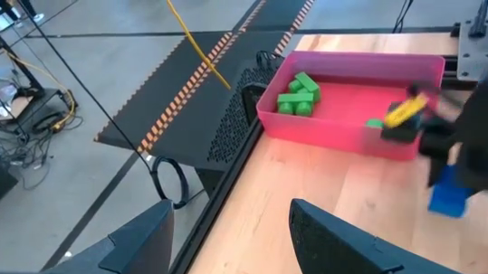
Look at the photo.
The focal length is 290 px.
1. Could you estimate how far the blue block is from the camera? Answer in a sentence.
I'd estimate 32.4 cm.
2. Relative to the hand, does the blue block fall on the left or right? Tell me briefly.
Right, that's it.
